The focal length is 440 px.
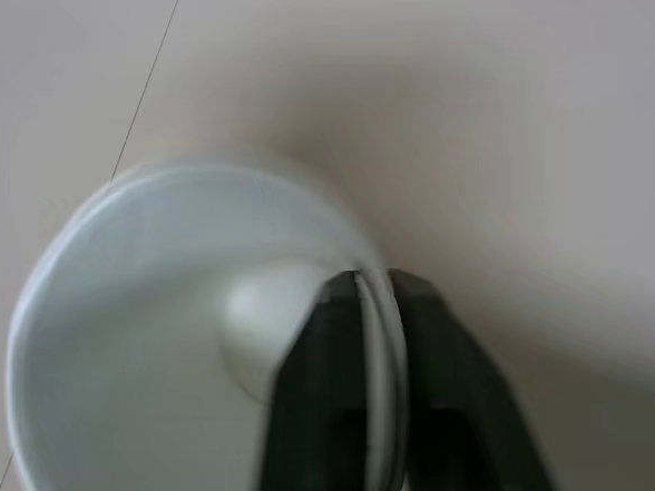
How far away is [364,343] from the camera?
0.066 meters

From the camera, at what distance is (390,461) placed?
0.066 metres

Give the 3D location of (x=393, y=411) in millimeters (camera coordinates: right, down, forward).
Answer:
(10, 26, 67)

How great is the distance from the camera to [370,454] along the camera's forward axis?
62 mm

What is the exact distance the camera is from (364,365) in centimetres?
6.3

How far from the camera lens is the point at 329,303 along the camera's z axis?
0.074 meters

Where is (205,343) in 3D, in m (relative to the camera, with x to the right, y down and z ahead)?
(-0.035, 0.029, 0.127)

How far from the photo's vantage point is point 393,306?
0.248 feet

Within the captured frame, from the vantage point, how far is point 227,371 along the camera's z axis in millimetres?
130

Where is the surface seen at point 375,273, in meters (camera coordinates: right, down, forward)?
(0.009, 0.005, 0.084)

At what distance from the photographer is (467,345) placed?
0.219ft

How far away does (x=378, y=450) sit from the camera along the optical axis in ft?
0.216
